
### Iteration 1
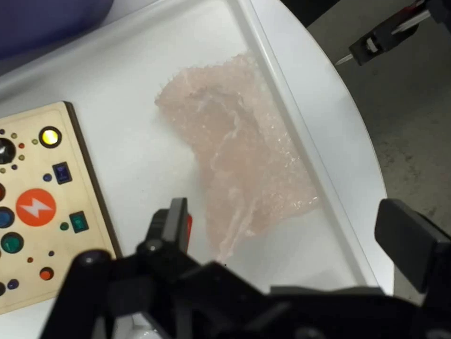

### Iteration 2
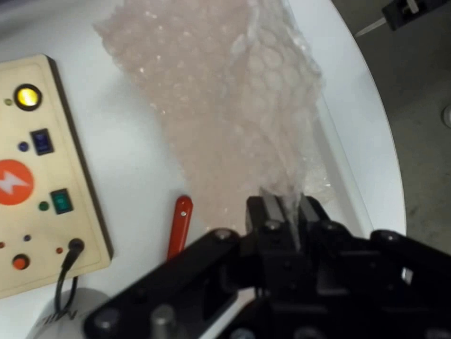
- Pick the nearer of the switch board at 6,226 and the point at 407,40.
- the switch board at 6,226
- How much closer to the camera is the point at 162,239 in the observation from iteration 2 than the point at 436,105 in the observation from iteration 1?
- 36.4 in
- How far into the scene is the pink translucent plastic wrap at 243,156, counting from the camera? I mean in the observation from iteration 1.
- around 15.8 in
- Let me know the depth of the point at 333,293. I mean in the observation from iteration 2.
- around 4.0 in
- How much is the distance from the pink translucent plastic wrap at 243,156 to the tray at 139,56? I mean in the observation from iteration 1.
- around 6.3 in
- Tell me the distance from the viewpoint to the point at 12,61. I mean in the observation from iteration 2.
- around 11.7 in
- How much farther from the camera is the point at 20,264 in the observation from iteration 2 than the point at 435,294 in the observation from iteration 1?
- 8.6 in
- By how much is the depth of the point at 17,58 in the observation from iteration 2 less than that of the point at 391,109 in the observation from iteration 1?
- 37.1 in
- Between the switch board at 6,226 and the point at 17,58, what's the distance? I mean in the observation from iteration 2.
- around 6.1 in
